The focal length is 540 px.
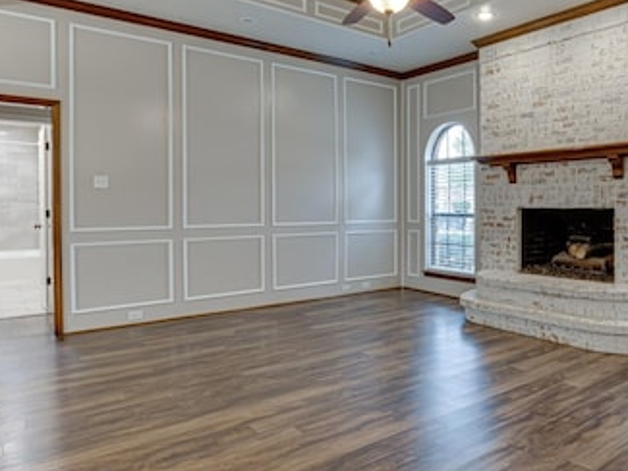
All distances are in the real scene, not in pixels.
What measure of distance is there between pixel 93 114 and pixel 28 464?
3691mm

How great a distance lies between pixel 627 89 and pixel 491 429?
334 centimetres

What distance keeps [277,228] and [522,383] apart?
387cm

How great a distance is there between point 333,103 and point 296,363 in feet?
12.7

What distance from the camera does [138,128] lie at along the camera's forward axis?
19.7 ft

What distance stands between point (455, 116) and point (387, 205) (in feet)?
5.33

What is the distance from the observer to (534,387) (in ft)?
11.7

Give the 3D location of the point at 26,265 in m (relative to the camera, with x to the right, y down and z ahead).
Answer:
(-4.43, 0.45, 9.72)

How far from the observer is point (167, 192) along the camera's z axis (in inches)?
243

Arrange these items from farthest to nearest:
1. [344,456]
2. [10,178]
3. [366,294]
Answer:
[10,178] > [366,294] > [344,456]

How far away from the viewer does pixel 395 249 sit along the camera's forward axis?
25.5ft

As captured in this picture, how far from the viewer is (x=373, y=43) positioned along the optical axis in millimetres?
6278

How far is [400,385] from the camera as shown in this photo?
377 cm

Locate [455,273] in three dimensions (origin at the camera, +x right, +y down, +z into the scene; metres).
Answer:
(1.90, 0.50, 6.97)

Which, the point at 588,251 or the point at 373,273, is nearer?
the point at 588,251

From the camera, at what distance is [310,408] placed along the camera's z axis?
3.48 m

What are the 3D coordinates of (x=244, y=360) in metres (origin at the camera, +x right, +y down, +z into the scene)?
(-0.51, 1.00, 4.62)

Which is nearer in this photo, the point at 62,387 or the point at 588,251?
the point at 62,387

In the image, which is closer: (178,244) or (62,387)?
(62,387)

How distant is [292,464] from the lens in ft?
9.12

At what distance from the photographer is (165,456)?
299 centimetres

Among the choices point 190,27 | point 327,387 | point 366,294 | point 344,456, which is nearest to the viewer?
point 344,456

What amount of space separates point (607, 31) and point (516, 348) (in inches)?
119
